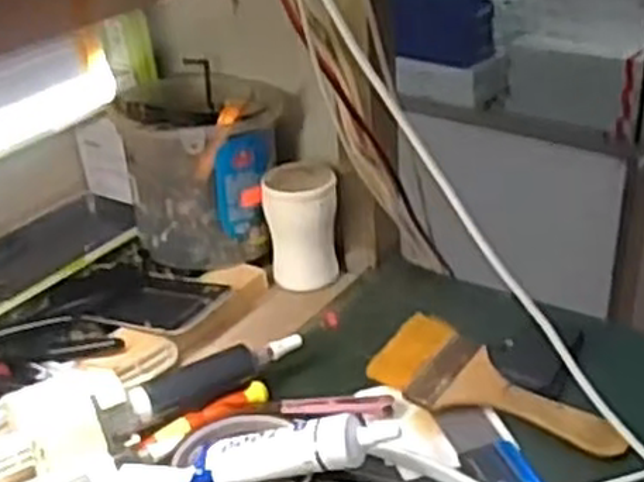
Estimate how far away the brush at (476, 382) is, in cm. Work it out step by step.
Opposite edges: (388, 339), (625, 456)
Actual size parallel to the image plane ~ 16.3 cm
Apparent size = sqrt((625 - 388)**2 + (456 - 339)**2) = 264 px
Focal length ~ 960 px
Depth = focal length * actual size / apparent size = 960 * 16.3 / 264 = 59.3 cm
